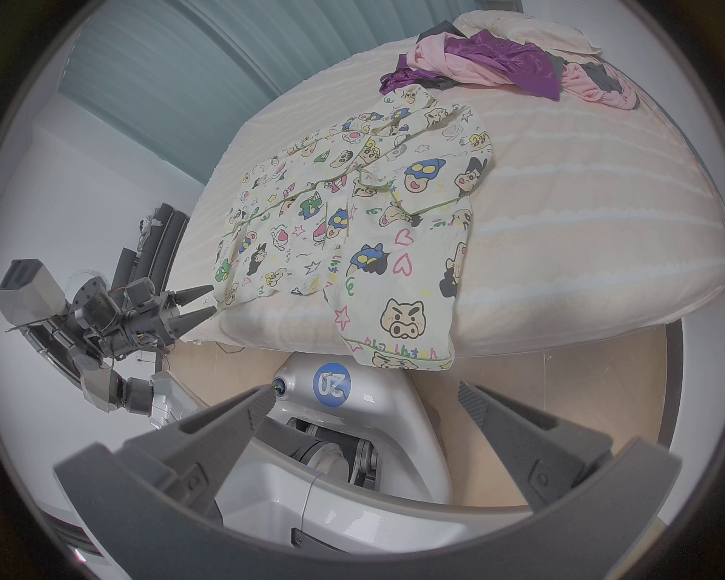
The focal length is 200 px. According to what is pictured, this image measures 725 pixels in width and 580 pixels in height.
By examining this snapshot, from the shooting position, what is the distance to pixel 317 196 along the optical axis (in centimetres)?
31.4

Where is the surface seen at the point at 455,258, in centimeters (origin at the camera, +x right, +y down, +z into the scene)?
(9.2, -3.1, 18.0)

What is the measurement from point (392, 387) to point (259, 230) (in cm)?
41.7

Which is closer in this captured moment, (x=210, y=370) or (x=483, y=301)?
(x=483, y=301)

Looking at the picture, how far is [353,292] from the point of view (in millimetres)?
222

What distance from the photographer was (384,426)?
12.91 inches

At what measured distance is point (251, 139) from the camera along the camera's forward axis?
712 mm

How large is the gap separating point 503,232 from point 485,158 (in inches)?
3.72

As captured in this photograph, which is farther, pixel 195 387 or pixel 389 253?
pixel 195 387

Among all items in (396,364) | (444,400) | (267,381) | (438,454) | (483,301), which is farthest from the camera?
(267,381)

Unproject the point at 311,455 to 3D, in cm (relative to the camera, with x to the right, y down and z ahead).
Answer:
(-7.2, 23.7, 22.4)

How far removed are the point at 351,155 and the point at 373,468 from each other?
0.67m

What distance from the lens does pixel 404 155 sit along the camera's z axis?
0.877 ft

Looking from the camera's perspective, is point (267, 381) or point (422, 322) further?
point (267, 381)

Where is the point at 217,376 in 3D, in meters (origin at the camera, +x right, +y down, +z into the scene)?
(-0.900, 0.538, 0.988)

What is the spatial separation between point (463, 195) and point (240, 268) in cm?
41.0

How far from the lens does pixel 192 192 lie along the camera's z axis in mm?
1736

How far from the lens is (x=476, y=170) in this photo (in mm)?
190

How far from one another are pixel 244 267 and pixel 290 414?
1.210 ft

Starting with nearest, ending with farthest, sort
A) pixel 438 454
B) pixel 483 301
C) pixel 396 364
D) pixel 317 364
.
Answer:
pixel 483 301 → pixel 396 364 → pixel 438 454 → pixel 317 364

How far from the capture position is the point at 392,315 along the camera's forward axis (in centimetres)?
19.9

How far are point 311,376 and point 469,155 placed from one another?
1.646 ft

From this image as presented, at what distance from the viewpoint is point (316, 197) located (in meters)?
0.32
